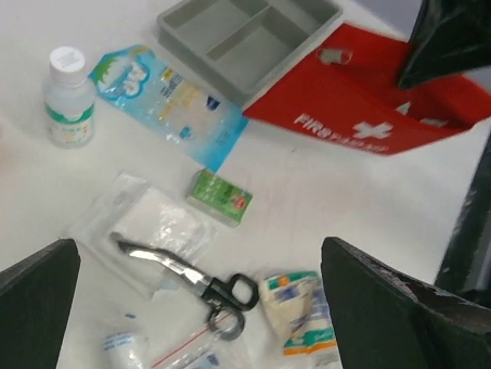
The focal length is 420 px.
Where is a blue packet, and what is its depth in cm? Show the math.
Position in the image: (133, 79)
Opposite edges: (103, 58), (233, 144)
Size in pixels = √((233 − 103)² + (144 − 58)²) = 156 px
True size ≈ 17.0 cm
Distance from the camera = focal length × true size ÷ size in pixels = 420 × 17.0 ÷ 156 = 45.8 cm
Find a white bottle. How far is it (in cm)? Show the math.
Position in the image: (68, 90)
Opposite edges: (43, 97), (94, 97)
Size in pixels = 94 − 43 = 51 px
True size ≈ 4.3 cm
Distance from the camera = focal length × true size ÷ size in pixels = 420 × 4.3 ÷ 51 = 35.4 cm
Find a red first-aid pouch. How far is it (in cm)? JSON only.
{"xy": [340, 98], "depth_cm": 35.3}
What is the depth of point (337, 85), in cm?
33.9
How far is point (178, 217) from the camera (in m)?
0.40
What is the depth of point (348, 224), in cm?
46.1
